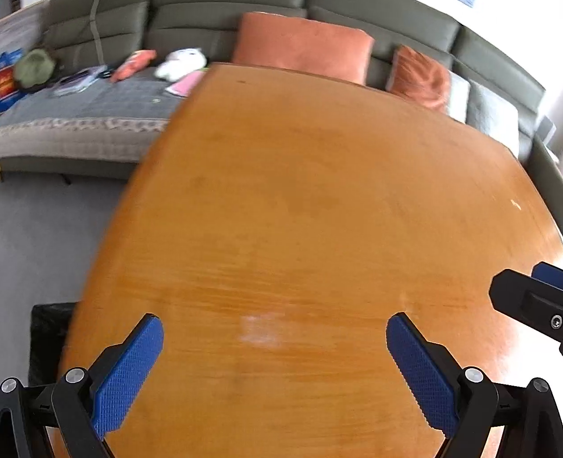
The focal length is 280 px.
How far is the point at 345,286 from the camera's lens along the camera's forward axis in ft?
0.712

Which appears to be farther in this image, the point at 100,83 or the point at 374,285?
the point at 100,83

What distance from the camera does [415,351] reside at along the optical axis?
0.082 m

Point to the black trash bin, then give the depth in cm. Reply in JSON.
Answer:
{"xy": [47, 332], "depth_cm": 53.5}

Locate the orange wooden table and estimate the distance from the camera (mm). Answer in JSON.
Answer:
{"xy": [319, 229], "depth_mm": 248}

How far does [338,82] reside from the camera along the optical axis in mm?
478

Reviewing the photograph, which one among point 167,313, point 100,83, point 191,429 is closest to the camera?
point 191,429

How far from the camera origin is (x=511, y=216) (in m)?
0.339

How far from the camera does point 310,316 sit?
7.77 inches

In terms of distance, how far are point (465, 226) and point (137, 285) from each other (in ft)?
1.191

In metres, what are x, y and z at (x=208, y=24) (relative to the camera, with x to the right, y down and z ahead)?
(-0.316, -0.914, 0.944)

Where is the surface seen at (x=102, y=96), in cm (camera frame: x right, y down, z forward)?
(-69.0, -53.4, 82.2)

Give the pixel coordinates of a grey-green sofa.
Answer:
(229, 10)

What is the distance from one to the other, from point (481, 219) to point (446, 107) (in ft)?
3.042

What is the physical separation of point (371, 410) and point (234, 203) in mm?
208

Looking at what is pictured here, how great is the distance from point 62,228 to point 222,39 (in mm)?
1071

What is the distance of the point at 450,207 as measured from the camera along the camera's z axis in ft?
1.008

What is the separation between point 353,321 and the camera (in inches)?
7.84

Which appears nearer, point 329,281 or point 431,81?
point 329,281

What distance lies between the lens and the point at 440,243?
266 mm
